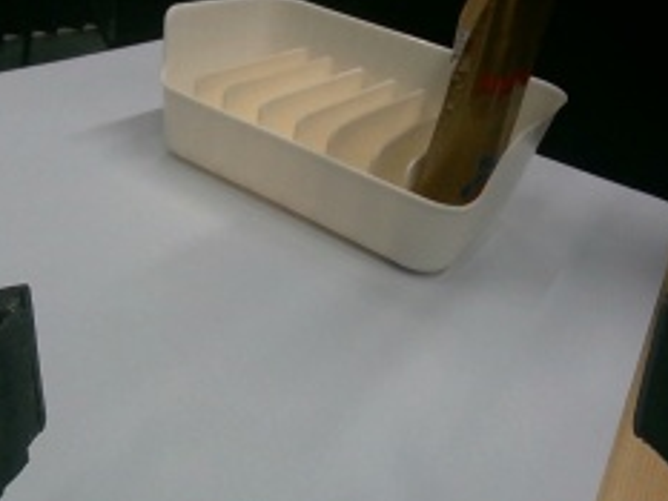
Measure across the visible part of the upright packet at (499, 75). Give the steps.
Physical size ≈ 3.8 cm
Edges: (454, 61), (525, 83)
Apparent size = √((525 − 454)² + (83 − 61)²) = 74 px
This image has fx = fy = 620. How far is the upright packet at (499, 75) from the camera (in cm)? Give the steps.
Distance from the camera = focal length × physical size ÷ apparent size = 620 × 3.8 ÷ 74 = 31.8 cm
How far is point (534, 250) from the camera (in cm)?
41.0
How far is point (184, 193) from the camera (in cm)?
39.4
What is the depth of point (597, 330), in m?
0.347
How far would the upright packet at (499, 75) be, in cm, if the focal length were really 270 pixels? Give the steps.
Distance from the camera = focal length × physical size ÷ apparent size = 270 × 3.8 ÷ 74 = 13.9 cm
